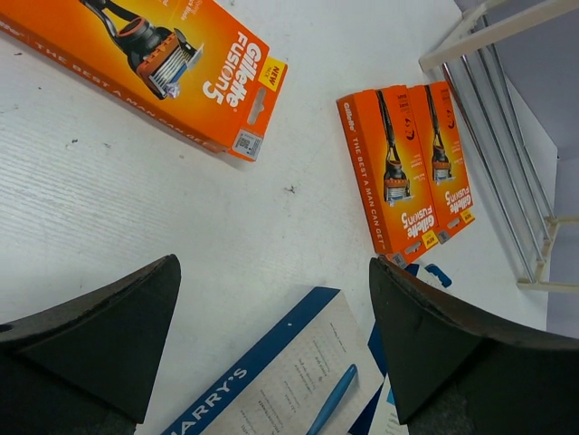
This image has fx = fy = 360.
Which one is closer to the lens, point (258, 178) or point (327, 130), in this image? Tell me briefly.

Point (258, 178) is closest.

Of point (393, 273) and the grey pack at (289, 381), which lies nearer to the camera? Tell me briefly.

It's point (393, 273).

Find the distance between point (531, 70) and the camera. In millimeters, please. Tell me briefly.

About 641 mm from the camera.

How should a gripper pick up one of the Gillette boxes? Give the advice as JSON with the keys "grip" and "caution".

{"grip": "hold it by two opposite sides", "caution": "do not squeeze hard enough to crush the box"}

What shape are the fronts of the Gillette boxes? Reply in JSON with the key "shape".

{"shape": "rectangular"}

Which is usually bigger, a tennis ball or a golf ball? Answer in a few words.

A tennis ball

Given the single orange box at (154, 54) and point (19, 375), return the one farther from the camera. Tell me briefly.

The single orange box at (154, 54) lies farther out.

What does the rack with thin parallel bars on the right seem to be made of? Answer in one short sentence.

Its thin bars seem to be made of metal.

